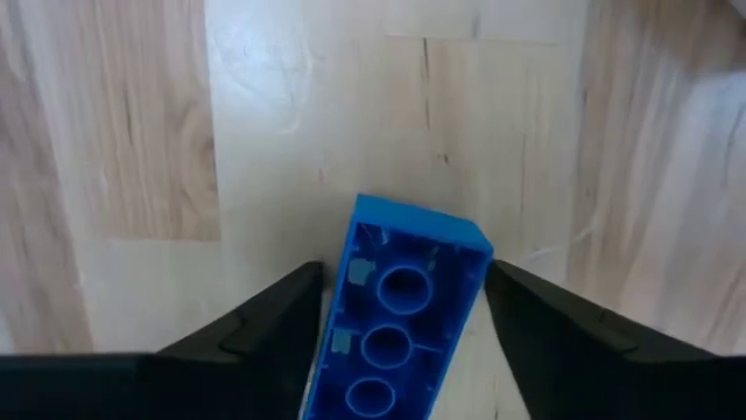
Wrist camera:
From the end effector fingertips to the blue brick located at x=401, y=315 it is 0.02 meters.
